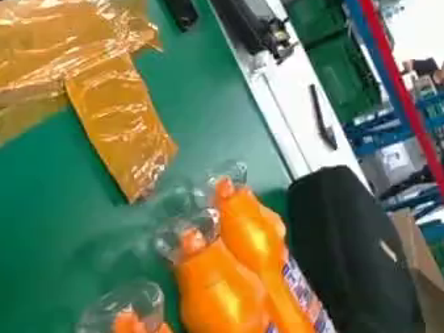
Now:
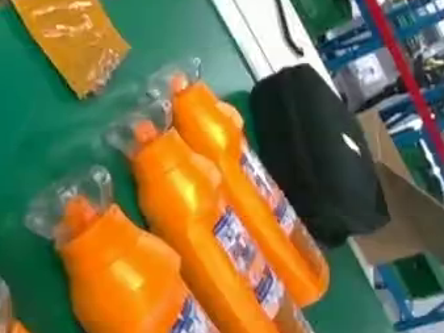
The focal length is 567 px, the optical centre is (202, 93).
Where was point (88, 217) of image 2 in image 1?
out of view
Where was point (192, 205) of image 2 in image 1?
[236, 322]
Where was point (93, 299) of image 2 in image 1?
out of view
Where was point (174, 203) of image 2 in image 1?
[217, 318]
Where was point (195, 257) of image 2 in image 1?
out of view
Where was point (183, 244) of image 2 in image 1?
out of view
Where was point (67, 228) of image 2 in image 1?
out of view
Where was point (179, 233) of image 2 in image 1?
out of view
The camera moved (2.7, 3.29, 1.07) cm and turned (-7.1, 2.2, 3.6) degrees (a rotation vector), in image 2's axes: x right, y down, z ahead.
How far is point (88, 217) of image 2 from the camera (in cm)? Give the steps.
Same point in image 1: out of view, so can't triangulate
Depth ≈ 35.5 cm
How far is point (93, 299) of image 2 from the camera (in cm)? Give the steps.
Same point in image 1: out of view, so can't triangulate
Depth ≈ 34.4 cm
